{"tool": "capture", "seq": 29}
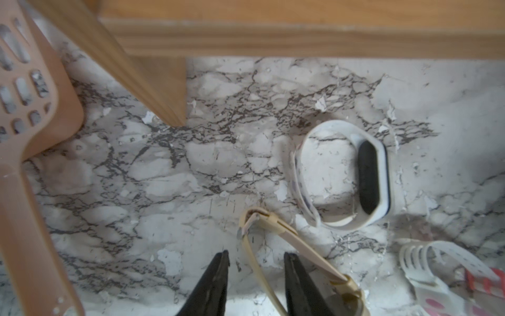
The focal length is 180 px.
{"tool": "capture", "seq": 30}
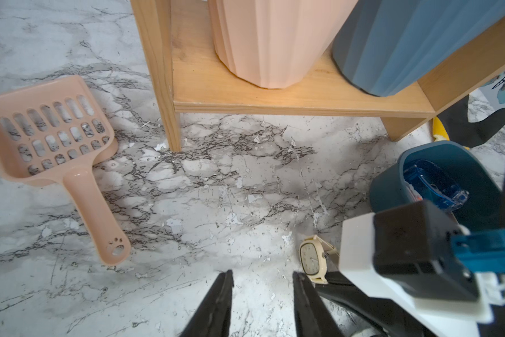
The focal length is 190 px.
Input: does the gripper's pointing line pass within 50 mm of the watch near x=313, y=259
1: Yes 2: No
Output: 2: No
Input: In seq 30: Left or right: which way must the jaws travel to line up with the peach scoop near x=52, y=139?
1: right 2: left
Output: 2: left
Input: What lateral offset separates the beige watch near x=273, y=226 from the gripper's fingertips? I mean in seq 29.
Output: right by 12 mm
